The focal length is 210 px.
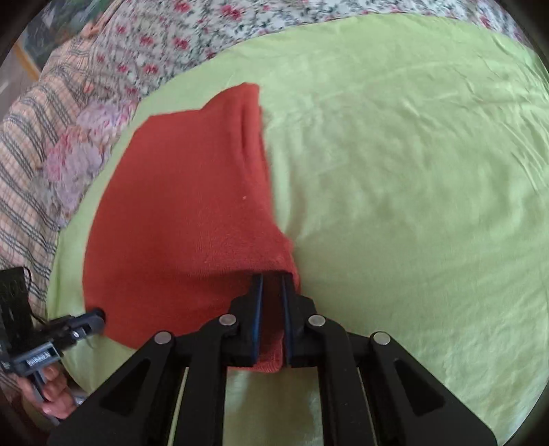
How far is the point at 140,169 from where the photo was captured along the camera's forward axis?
0.215 m

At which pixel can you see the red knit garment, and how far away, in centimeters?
[178,212], 15.5 centimeters

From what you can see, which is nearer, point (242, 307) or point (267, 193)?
point (242, 307)

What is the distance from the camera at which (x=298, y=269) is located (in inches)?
4.92

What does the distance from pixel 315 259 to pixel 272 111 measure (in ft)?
0.652

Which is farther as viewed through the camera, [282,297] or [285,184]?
[285,184]

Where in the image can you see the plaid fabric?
(31,154)

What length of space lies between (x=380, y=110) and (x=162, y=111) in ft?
1.467

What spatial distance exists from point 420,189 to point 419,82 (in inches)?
6.47

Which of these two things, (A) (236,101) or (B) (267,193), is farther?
(A) (236,101)

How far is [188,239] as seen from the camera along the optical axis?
140 millimetres

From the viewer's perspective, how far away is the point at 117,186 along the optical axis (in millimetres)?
217

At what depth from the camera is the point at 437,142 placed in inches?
4.42

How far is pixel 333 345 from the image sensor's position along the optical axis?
0.207 feet

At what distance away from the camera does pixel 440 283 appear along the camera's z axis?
0.245 ft

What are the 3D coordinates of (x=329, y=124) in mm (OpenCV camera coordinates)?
(56, -100, 185)

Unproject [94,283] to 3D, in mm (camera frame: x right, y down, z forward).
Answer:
(-190, 61, 160)

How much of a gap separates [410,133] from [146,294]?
0.799 ft

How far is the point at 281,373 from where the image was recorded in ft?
0.325
